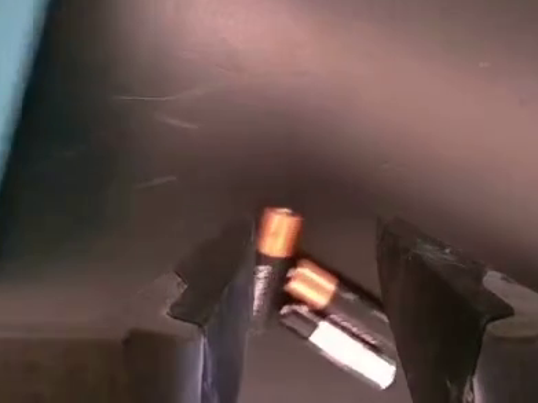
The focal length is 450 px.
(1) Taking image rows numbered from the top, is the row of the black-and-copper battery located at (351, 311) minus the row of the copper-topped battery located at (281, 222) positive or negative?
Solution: positive
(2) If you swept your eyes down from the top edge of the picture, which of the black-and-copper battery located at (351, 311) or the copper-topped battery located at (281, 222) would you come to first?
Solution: the copper-topped battery
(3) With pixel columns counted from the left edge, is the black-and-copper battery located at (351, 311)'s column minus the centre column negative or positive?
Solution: positive
